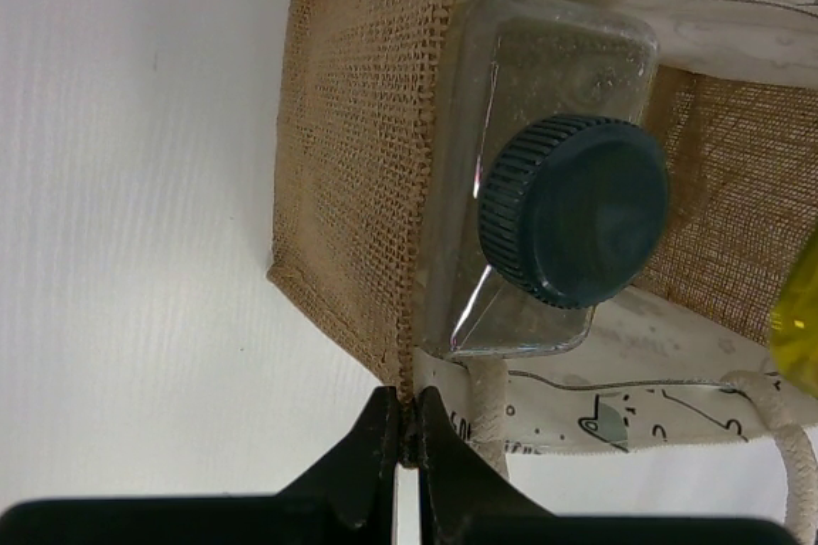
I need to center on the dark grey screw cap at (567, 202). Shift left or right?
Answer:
right
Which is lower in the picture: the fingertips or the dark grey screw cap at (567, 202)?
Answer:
the fingertips
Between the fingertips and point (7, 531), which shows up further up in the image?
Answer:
the fingertips
